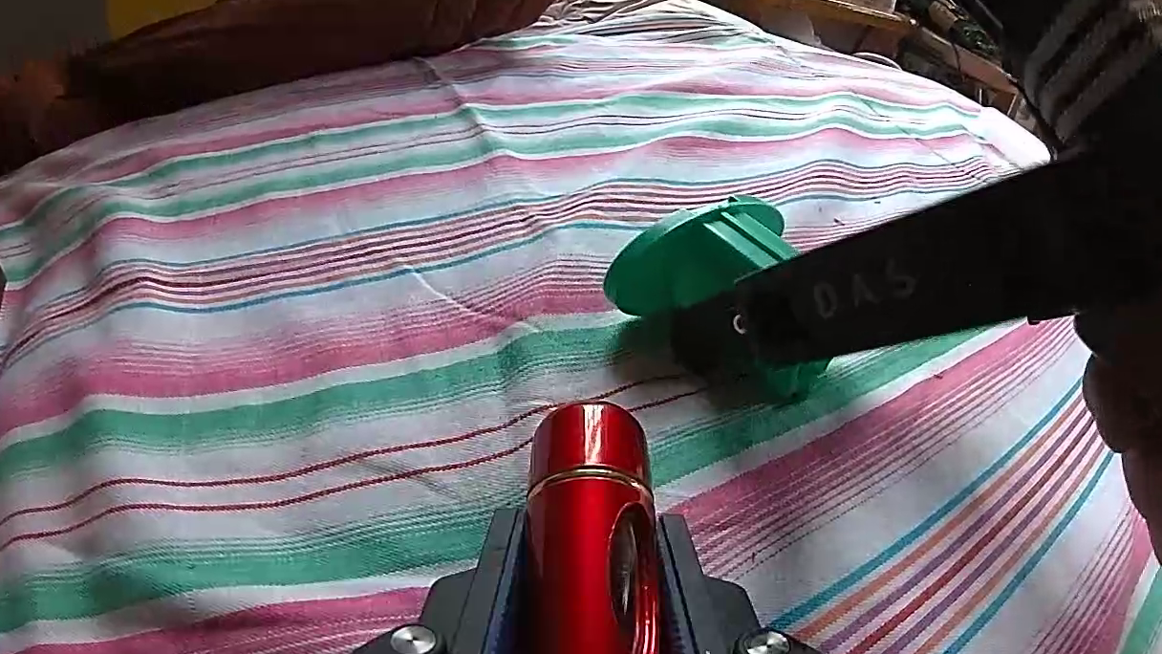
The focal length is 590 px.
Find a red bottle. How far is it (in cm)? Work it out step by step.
Position in the image: (587, 560)
Endpoints: (527, 566), (659, 566)
Size in pixels = 659 - 527 = 132 px
Actual size ≈ 2.4 cm
Distance = focal length · actual size / size in pixels = 590 · 2.4 / 132 = 10.7 cm
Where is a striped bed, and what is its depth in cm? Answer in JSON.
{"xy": [303, 302], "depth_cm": 17.2}
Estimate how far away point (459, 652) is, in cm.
7.4
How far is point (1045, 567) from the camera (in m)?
0.127
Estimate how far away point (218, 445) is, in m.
0.129
